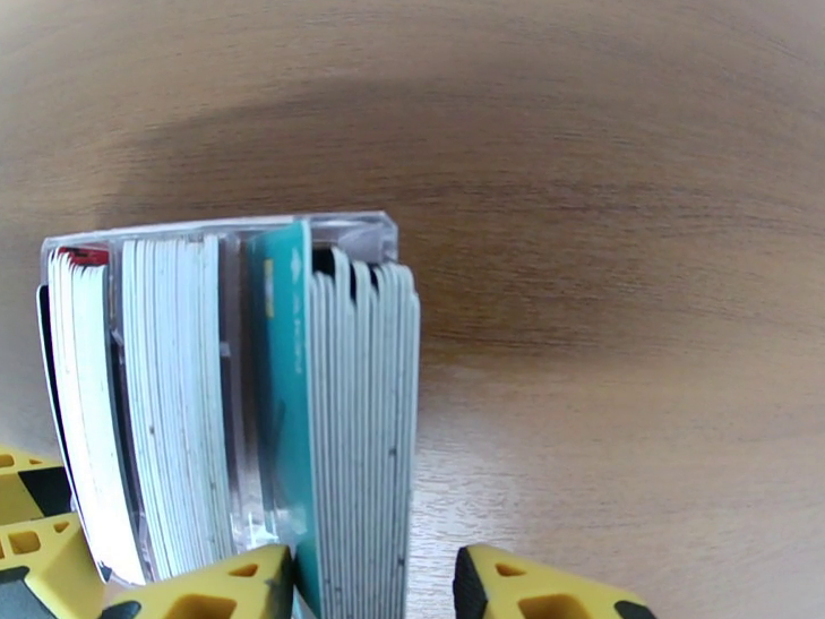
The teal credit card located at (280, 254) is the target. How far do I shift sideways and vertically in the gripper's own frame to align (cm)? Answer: Move 2.2 cm to the left and 5.7 cm up.
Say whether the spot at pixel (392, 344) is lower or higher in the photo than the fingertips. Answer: In the photo, the spot at pixel (392, 344) appears higher than the fingertips.
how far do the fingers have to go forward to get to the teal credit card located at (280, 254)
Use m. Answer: 0.018 m along the approach axis.
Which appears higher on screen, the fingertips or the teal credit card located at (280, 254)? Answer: The teal credit card located at (280, 254) is higher in the shot.
